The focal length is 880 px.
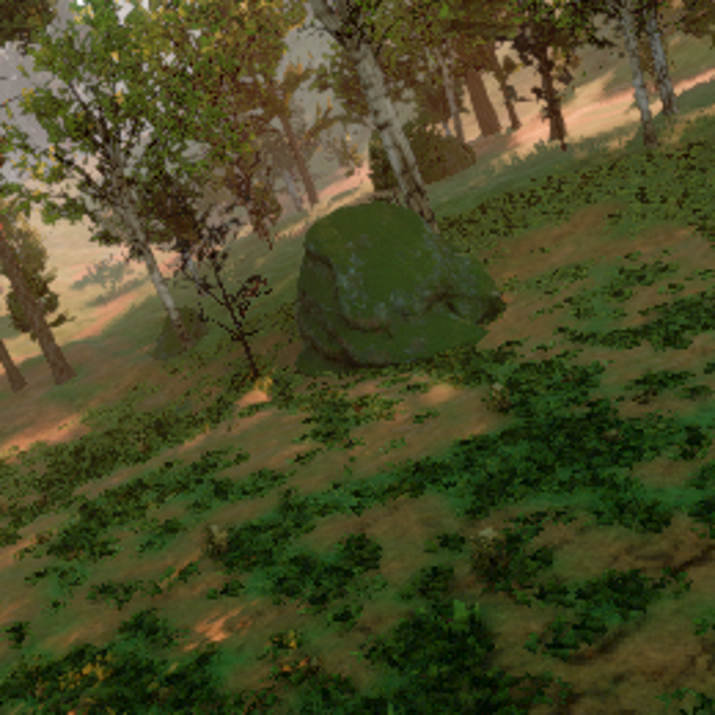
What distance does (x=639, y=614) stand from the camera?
13670 mm

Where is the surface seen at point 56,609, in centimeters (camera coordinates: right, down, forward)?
(-688, 578, 1877)

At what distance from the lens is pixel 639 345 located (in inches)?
1009

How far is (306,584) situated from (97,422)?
2219 centimetres

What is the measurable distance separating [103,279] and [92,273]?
361 cm

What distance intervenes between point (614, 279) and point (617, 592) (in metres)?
18.4

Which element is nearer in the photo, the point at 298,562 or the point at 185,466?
the point at 298,562

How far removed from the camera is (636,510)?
16.7 m

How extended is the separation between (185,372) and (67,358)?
12273 mm

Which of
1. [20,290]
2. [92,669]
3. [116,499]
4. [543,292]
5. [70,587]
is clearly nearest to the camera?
[92,669]

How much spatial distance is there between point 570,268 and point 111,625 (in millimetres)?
21664

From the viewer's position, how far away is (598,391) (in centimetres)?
2276

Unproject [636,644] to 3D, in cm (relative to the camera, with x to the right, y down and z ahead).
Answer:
(388, 416, 1298)

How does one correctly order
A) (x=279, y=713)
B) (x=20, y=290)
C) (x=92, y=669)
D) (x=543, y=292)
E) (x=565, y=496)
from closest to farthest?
(x=279, y=713) → (x=92, y=669) → (x=565, y=496) → (x=543, y=292) → (x=20, y=290)

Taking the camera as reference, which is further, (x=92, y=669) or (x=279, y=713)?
(x=92, y=669)

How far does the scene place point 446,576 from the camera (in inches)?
627

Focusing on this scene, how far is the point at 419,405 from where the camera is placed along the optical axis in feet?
82.8

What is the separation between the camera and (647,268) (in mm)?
31104

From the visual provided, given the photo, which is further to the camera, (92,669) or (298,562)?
(298,562)

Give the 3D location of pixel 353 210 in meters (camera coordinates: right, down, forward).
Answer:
(-0.42, -5.29, 34.86)

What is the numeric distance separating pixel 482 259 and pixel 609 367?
1198cm

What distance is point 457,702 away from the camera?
41.0 feet

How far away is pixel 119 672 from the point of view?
15409 mm
